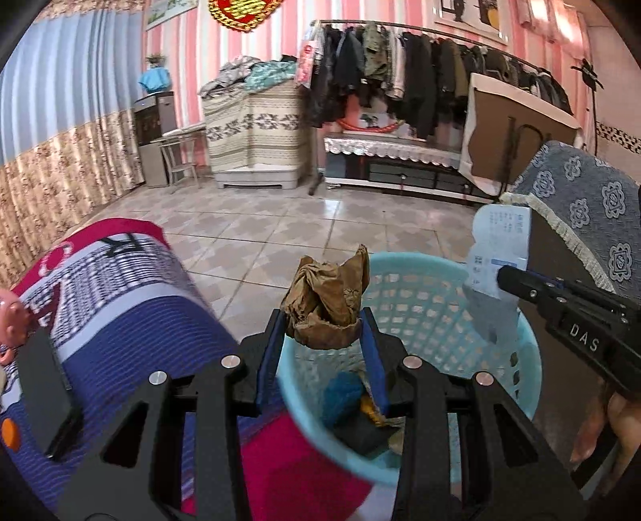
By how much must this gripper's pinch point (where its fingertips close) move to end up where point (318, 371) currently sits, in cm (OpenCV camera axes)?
(-0.2, 10.1, 13.6)

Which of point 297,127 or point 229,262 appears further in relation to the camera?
point 297,127

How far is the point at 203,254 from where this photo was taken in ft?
3.739

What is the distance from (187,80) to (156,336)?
270.5 cm

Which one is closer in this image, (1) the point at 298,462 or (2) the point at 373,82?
(1) the point at 298,462

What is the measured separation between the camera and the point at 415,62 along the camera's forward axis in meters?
1.122

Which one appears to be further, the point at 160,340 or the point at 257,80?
the point at 257,80

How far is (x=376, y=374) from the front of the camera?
0.072m

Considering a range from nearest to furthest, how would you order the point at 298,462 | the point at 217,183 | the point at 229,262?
the point at 298,462 → the point at 229,262 → the point at 217,183

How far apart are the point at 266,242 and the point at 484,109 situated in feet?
4.971

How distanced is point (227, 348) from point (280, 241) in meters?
1.064

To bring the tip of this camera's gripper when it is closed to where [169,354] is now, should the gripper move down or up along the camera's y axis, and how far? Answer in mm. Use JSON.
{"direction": "down", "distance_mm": 46}

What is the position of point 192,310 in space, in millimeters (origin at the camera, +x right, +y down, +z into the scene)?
(-129, 56, 223)

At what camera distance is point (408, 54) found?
1110 millimetres

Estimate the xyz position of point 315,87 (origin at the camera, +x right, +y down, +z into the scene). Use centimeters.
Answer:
(-3.3, -106.4, 132.0)

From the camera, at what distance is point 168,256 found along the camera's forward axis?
336mm

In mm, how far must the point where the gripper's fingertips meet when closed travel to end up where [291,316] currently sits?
24

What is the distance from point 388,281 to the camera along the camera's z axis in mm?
285

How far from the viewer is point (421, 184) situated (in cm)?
168.5

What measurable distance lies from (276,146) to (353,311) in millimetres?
1758

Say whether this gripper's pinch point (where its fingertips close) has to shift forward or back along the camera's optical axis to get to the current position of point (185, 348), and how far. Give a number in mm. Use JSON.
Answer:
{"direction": "forward", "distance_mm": 39}

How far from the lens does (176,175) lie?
216.1 cm

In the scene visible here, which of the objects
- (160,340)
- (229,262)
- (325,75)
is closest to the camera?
(160,340)

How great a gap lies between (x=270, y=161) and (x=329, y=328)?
5.904 feet

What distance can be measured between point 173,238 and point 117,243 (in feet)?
3.769

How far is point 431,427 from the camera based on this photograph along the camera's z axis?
0.144 feet

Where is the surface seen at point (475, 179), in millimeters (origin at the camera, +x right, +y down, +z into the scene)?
(1023, -496, 1345)
